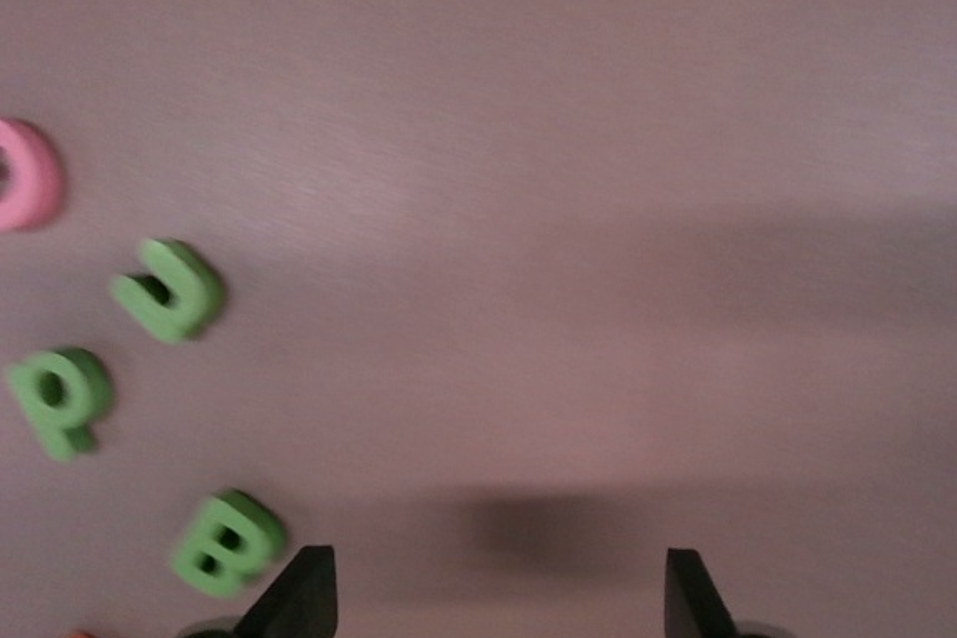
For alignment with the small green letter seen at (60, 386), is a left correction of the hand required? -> yes
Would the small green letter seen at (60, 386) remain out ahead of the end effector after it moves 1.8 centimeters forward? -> yes
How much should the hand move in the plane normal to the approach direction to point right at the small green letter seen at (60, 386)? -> 14.0 centimeters to the left and 4.7 centimeters up
